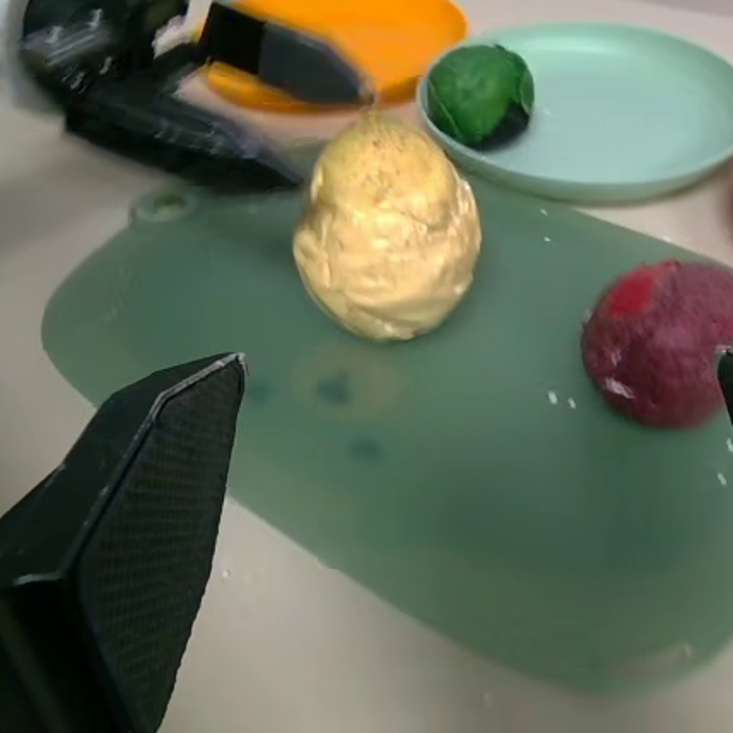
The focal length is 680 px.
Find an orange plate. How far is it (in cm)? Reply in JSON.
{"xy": [390, 28], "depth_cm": 51.0}
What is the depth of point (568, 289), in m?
0.296
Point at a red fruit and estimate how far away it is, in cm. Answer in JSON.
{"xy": [656, 327], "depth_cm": 21.9}
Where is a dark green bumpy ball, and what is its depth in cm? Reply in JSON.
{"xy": [482, 84], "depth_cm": 35.6}
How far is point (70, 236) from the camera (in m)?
0.344
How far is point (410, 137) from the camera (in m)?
0.243
